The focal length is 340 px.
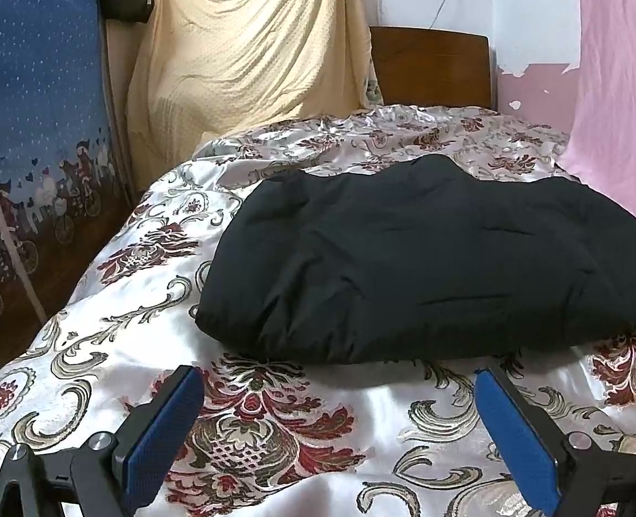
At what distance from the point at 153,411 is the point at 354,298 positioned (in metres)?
0.197

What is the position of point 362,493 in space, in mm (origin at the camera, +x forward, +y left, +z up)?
(137, -20, -114)

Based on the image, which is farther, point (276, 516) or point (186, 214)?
point (186, 214)

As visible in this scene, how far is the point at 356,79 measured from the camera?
5.388ft

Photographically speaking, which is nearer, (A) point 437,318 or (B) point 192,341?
(A) point 437,318

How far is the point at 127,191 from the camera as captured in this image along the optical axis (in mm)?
1260

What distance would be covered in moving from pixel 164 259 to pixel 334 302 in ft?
0.779

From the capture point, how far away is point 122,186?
119.8cm

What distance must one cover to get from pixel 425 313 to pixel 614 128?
95.3 cm

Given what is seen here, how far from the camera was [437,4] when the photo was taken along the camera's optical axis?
148.2 cm

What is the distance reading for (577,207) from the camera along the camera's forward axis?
335 mm

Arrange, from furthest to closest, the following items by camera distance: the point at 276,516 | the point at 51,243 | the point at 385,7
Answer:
the point at 385,7, the point at 51,243, the point at 276,516

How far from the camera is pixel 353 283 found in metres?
0.270

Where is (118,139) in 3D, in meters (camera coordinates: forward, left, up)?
(1.254, 0.886, 0.532)

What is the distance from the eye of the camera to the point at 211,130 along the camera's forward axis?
1281mm

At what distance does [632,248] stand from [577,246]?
0.104 meters

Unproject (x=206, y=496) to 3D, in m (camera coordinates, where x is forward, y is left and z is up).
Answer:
(0.146, 0.063, -0.128)

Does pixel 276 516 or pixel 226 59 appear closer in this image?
pixel 276 516

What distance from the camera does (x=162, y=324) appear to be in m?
0.282

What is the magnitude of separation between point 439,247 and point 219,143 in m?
0.761

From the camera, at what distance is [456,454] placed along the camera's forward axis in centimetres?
18.3

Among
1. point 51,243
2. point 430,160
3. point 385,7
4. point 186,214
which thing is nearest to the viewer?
point 430,160

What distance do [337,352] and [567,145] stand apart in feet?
3.727
